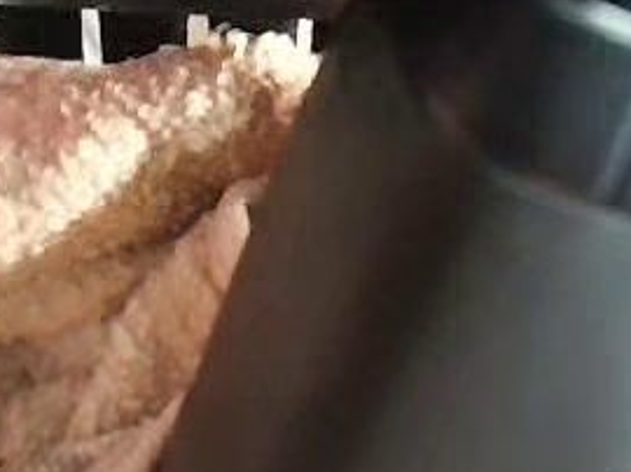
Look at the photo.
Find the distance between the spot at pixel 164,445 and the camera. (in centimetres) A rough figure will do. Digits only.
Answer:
8
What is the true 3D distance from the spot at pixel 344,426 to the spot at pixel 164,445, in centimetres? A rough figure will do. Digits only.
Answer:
2
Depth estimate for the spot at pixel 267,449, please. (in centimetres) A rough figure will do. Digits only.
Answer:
7
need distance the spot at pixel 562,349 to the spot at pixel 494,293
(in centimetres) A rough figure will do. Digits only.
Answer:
1
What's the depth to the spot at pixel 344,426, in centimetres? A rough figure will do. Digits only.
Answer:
7
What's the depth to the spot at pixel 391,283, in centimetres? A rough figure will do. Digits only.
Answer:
6
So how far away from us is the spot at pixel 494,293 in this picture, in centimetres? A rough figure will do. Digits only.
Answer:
6
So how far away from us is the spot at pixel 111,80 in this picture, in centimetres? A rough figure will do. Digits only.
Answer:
7
